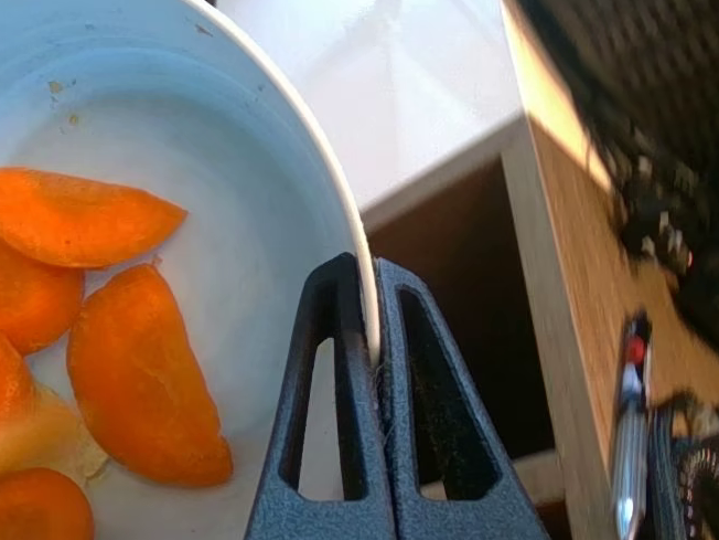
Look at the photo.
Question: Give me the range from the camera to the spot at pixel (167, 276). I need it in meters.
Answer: 0.169 m.

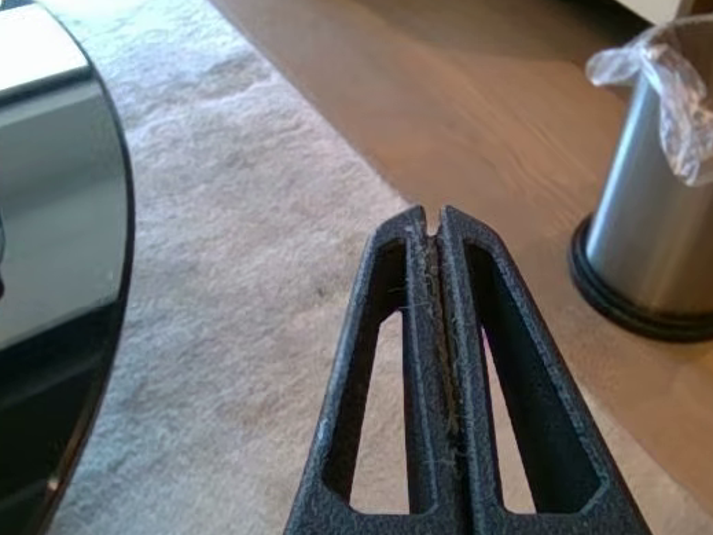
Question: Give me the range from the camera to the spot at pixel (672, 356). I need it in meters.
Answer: 1.034 m.

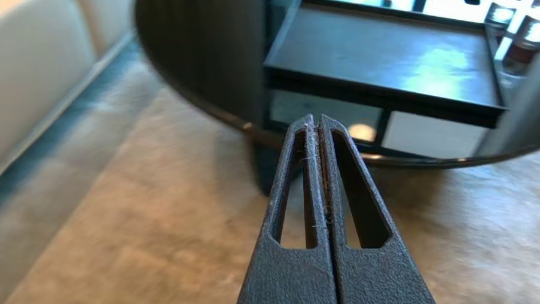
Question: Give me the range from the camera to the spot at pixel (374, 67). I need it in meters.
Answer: 0.616 m.

